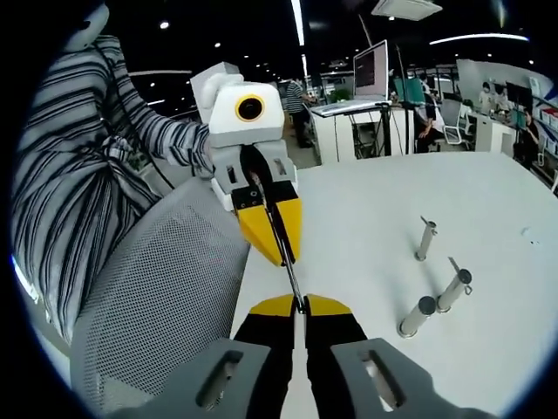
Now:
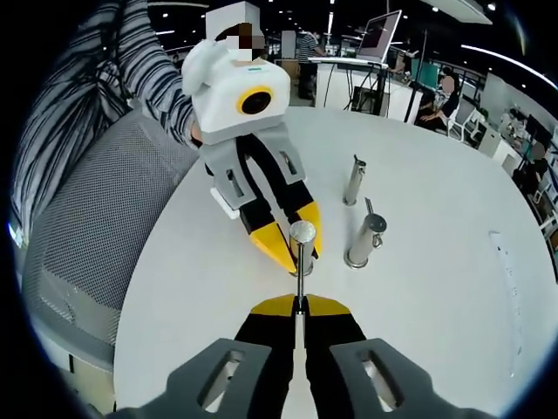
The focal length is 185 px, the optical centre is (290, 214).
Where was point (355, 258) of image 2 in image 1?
[444, 305]
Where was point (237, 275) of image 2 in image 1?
hidden
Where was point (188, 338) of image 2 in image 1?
out of view
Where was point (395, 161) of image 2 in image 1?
[433, 201]
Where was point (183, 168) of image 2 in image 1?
[237, 254]
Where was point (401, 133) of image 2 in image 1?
[423, 167]
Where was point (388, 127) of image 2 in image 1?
[411, 166]
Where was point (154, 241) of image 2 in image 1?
hidden
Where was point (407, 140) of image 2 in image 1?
[432, 174]
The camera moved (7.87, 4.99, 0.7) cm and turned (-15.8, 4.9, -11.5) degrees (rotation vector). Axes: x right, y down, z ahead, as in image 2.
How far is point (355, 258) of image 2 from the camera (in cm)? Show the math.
Same point in image 1: (444, 305)
Lens distortion: too large to triangulate
Depth by eye ≈ 17.0 cm
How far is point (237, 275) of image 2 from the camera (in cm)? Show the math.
Same point in image 1: hidden, so can't triangulate
Depth by eye ≈ 17.4 cm
